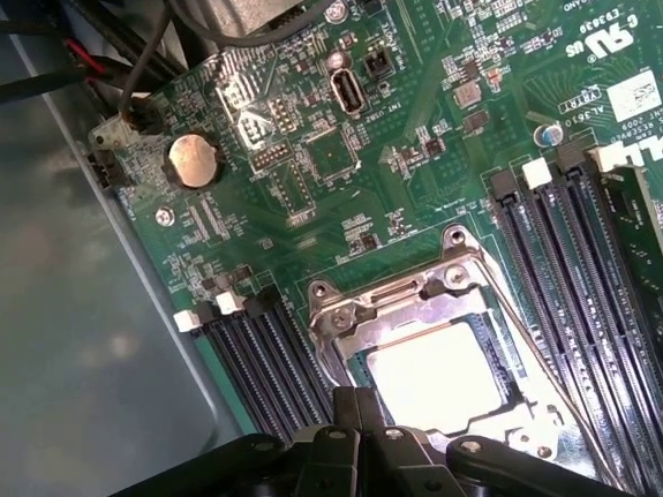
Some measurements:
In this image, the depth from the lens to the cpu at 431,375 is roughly 17.2 centimetres.
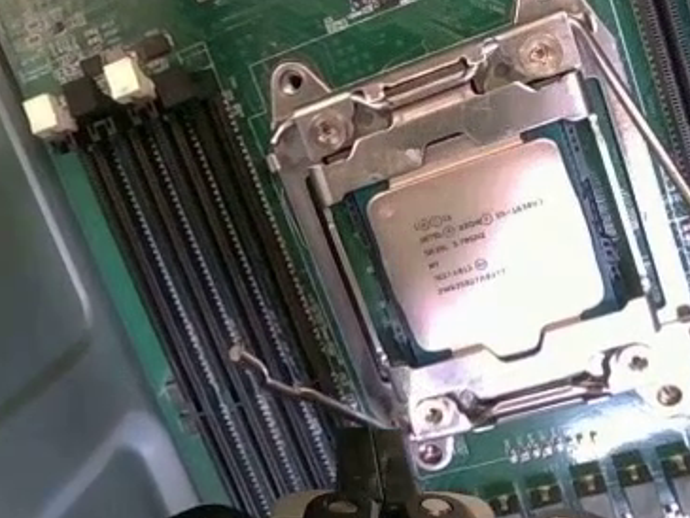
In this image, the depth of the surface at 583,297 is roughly 16.1 centimetres.
